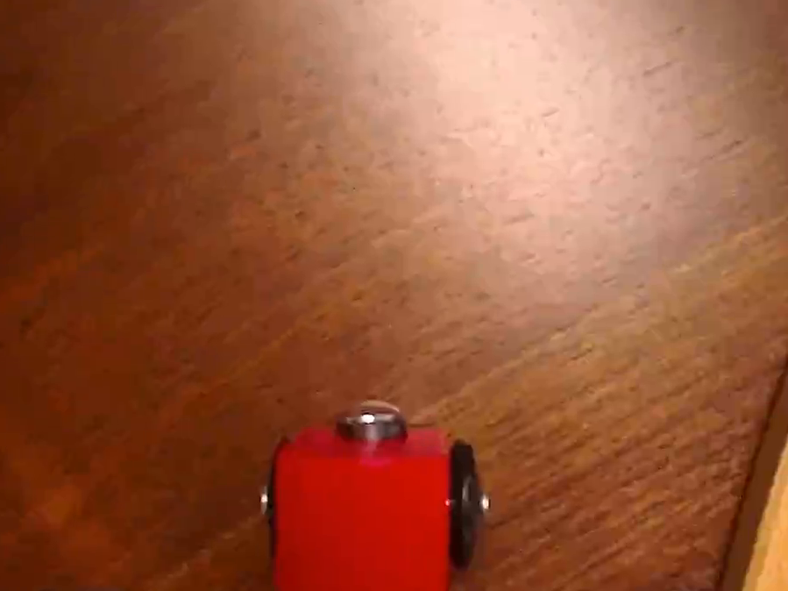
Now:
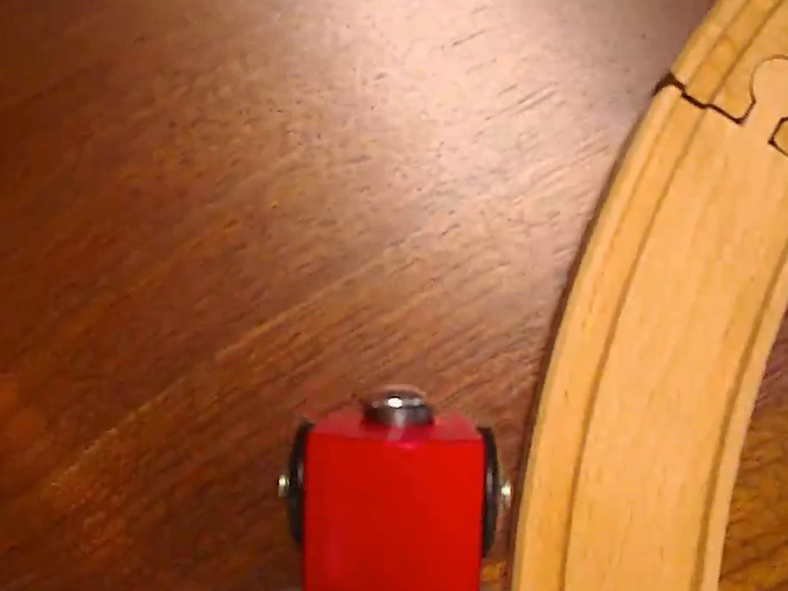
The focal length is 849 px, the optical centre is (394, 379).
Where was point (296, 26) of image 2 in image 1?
[446, 43]
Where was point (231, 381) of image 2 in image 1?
hidden
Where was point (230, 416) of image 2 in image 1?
hidden
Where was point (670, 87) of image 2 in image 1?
out of view
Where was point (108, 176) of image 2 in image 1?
[202, 230]
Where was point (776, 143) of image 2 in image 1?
out of view
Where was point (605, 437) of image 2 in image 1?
out of view
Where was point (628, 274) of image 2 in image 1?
out of view
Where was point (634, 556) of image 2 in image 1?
out of view
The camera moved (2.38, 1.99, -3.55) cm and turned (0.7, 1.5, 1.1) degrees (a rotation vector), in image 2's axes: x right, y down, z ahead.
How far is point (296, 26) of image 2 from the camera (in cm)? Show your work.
In image 1: (446, 43)
Lens distortion: small
Without the rotation = (446, 43) rotated by (-0.7, -1.5, -1.1) degrees = (417, 55)
Shift in x = 417 − 296 = 121 px
Pixels from centre = 417 − 394 = 23 px
Depth = (focal length × move right − pixels from centre × move ahead) ÷ shift = (849 × 2.38 − 23 × (-3.55)) ÷ 121 = (2020.62 − (-81.65)) ÷ 121 = 2102.27 ÷ 121 = 17.4 cm
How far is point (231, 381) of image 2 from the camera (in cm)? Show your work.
In image 1: hidden, so can't triangulate
Depth ≈ 17.3 cm
